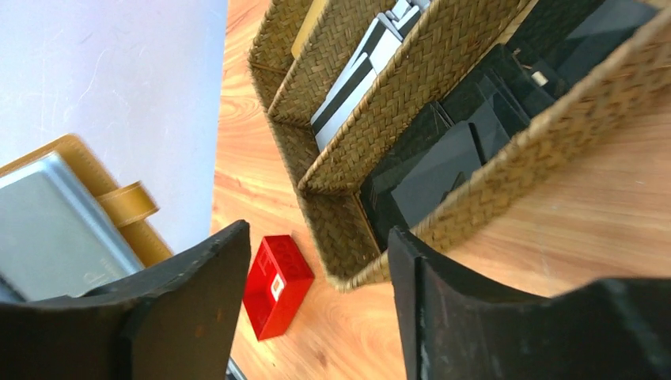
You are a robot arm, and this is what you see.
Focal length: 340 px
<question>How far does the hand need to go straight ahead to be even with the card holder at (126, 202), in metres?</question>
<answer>Along the tool axis, the card holder at (126, 202) sits beyond the tool tip by 0.037m.</answer>
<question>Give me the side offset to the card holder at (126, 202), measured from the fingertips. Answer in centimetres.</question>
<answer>For the fingers to line up with the card holder at (126, 202), the hand should shift 11.4cm left.</answer>
